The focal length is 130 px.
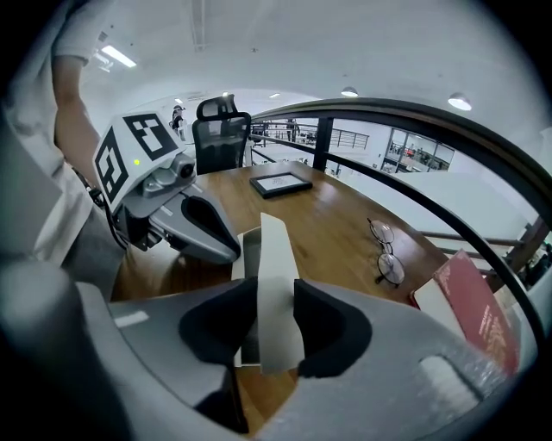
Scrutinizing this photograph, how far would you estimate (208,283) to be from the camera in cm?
14.5

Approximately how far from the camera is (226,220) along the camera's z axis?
172 mm

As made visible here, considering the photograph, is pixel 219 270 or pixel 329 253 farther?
pixel 329 253

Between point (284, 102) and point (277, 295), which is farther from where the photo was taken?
point (284, 102)

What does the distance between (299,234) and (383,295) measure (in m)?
0.158

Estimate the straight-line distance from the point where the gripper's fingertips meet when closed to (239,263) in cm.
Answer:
6.1

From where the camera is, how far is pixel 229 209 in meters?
0.281

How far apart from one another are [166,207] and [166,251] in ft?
0.390

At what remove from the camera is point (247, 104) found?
3.584m

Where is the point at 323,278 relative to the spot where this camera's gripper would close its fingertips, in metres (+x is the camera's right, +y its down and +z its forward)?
(0.071, 0.031, 0.052)

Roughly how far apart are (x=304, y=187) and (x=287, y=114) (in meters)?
0.618

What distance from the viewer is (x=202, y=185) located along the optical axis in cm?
38.9

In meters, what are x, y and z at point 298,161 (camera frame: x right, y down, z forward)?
(0.113, -0.268, 0.605)

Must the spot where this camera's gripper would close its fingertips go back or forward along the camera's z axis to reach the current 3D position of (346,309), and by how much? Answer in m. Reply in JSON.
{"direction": "back", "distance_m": 0.056}

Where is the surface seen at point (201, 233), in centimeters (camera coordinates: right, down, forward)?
(-8.0, 1.9, 12.8)

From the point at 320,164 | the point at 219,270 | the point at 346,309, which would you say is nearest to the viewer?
the point at 346,309

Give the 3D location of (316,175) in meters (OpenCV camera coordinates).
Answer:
(0.153, -0.152, 0.460)

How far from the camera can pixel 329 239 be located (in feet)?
0.704

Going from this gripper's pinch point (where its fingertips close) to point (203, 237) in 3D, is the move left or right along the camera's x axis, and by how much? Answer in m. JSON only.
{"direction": "left", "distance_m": 0.071}

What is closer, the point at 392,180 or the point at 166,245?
the point at 166,245

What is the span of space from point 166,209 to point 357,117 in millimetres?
559

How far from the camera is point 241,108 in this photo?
3.629m

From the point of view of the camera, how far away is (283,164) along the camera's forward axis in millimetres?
557

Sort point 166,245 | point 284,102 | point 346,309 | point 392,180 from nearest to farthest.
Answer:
point 346,309, point 166,245, point 392,180, point 284,102

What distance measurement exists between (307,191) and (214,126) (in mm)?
919

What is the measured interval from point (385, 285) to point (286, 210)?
0.222m

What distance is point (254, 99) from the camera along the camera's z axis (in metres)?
3.522
